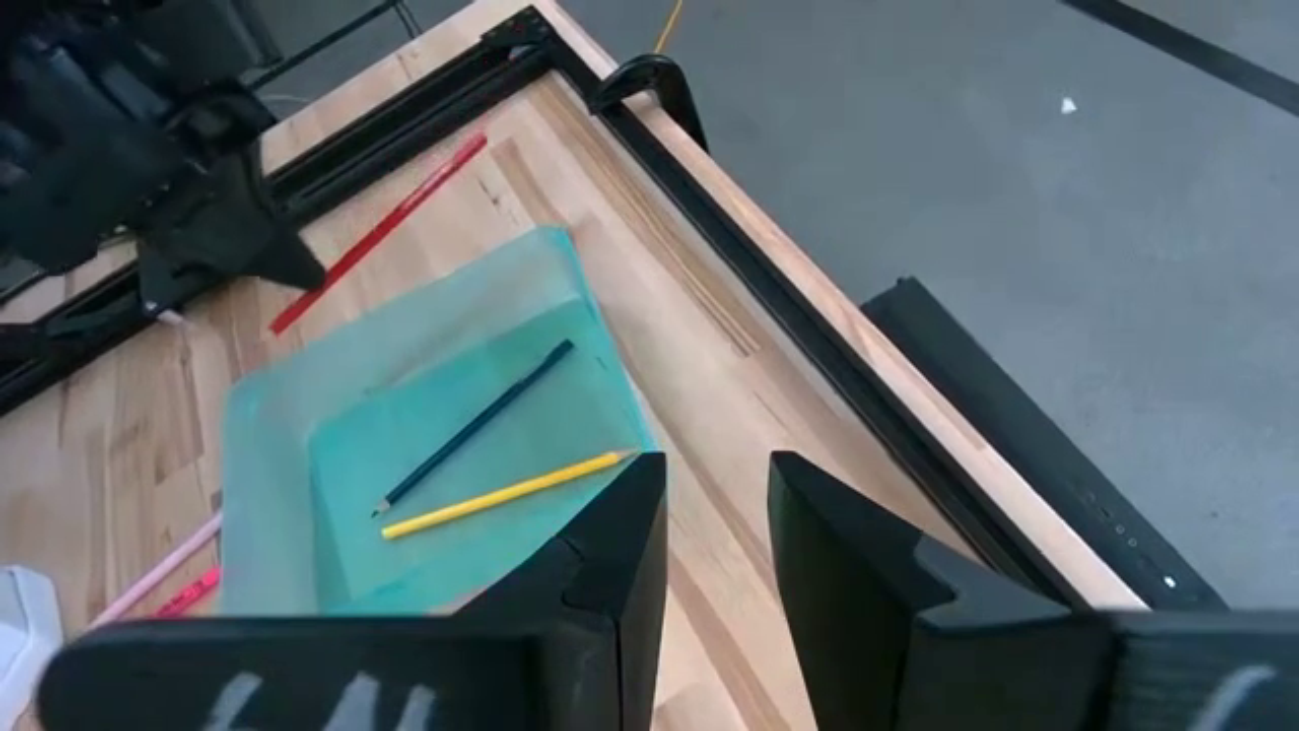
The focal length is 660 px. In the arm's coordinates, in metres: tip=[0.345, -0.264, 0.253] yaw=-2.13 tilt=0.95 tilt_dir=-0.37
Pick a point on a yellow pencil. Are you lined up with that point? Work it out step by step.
Yellow pencil: pixel (435, 520)
Going straight down, the gripper lands at: (827, 683)
Offset right in the image ≈ -0.234 m
Offset up in the image ≈ 0.102 m
Image right, in the arm's axes = (cos(yaw), sin(yaw)) = (cos(-2.13), sin(-2.13)) = (-0.531, -0.848)
Image up, in the arm's axes = (-sin(yaw), cos(yaw)) = (0.848, -0.531)
Move = offset right × image right + offset up × image up = -0.234 × (-0.531, -0.848) + 0.102 × (0.848, -0.531) = (0.211, 0.144) m
Goal = tip + move = (0.345, -0.264) + (0.211, 0.144) = (0.556, -0.120) m
Distance to move = √(0.211² + 0.144²) = 0.255 m
Lined up (within 0.02 m)? 0.255 ≥ 0.02, so no
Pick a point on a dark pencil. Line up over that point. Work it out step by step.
Dark pencil: pixel (530, 378)
Going straight down, the gripper lands at: (827, 683)
Offset right in the image ≈ -0.175 m
Offset up in the image ≈ 0.197 m
Image right, in the arm's axes = (cos(yaw), sin(yaw)) = (cos(-2.13), sin(-2.13)) = (-0.531, -0.848)
Image up, in the arm's axes = (-sin(yaw), cos(yaw)) = (0.848, -0.531)
Move = offset right × image right + offset up × image up = -0.175 × (-0.531, -0.848) + 0.197 × (0.848, -0.531) = (0.260, 0.044) m
Goal = tip + move = (0.345, -0.264) + (0.260, 0.044) = (0.605, -0.220) m
Distance to move = √(0.260² + 0.044²) = 0.264 m
Lined up to begin with (within 0.02 m)? 0.264 ≥ 0.02, so no
